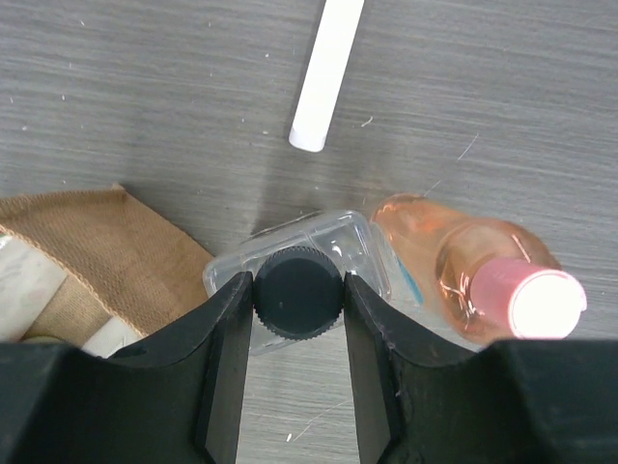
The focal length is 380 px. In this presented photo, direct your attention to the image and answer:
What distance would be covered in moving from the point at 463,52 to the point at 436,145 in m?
0.08

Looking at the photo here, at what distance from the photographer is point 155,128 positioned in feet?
1.05

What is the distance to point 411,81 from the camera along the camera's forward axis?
325mm

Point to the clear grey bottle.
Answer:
(333, 243)

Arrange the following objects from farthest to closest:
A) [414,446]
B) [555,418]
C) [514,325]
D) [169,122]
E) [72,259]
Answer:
1. [169,122]
2. [72,259]
3. [514,325]
4. [414,446]
5. [555,418]

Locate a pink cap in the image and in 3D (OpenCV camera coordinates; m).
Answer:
[536,303], at (0.085, 0.024, 0.138)

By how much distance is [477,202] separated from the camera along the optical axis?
0.34 m

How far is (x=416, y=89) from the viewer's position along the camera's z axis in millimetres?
325

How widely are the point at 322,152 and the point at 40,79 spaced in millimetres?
244

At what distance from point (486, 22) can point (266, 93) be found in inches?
7.80

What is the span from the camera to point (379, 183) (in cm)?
33.3

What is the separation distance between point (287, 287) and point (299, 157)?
20.2 centimetres

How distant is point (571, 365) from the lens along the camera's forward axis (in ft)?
0.11

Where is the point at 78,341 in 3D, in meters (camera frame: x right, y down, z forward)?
(-0.202, 0.094, 0.336)

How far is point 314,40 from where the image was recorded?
31.8cm

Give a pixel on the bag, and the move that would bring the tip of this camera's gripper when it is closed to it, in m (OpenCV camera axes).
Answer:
(88, 251), offset (-0.113, -0.010, 0.052)

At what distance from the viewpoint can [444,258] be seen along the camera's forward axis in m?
0.18

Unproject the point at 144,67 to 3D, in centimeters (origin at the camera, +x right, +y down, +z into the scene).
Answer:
(-13.4, -14.2, 31.6)

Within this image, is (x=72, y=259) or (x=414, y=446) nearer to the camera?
(x=414, y=446)

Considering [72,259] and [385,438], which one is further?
[72,259]
